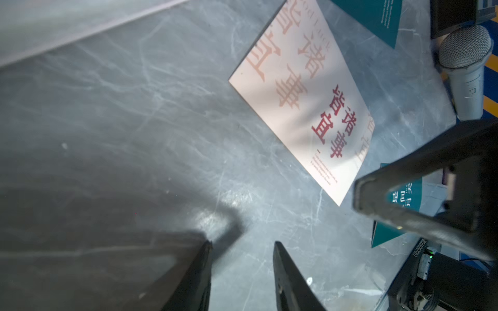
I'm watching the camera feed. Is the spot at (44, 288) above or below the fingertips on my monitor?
below
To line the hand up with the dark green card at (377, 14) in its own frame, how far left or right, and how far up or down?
right: 12.9 centimeters, then up: 12.4 centimeters
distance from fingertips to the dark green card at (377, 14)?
22.8 centimeters
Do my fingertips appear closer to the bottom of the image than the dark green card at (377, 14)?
yes
